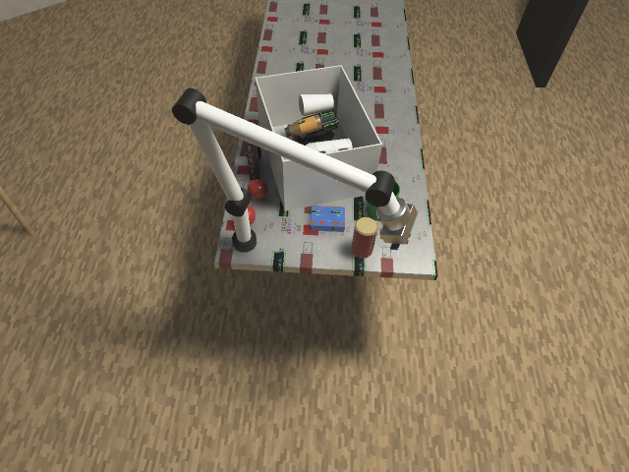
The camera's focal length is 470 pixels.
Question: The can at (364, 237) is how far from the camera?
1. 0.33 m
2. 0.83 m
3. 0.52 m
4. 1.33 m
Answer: 4.

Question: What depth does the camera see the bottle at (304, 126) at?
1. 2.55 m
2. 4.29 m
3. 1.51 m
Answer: 3.

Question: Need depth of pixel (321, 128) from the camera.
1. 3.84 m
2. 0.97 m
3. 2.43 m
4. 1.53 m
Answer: 4.

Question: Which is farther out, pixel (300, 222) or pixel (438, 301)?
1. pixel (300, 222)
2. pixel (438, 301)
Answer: 2.

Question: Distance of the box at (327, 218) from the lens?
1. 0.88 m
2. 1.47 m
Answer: 2.

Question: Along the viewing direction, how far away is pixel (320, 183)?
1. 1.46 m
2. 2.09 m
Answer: 1.

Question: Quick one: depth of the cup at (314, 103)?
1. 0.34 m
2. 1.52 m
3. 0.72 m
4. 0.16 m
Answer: 2.

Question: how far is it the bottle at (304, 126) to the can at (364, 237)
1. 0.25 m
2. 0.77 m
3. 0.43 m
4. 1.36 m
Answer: 3.

